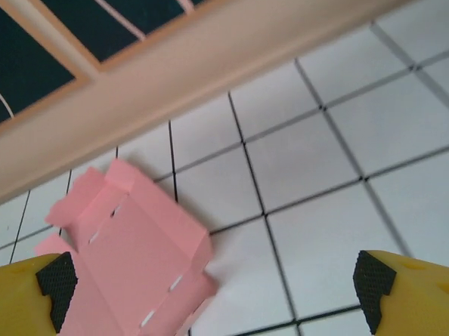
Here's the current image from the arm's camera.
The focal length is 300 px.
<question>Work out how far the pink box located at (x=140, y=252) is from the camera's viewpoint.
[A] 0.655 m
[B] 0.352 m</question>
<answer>[B] 0.352 m</answer>
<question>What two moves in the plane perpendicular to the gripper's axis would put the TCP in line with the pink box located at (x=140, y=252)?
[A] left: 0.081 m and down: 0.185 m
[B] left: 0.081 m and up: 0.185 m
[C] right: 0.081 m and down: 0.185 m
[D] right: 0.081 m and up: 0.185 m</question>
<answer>[A] left: 0.081 m and down: 0.185 m</answer>
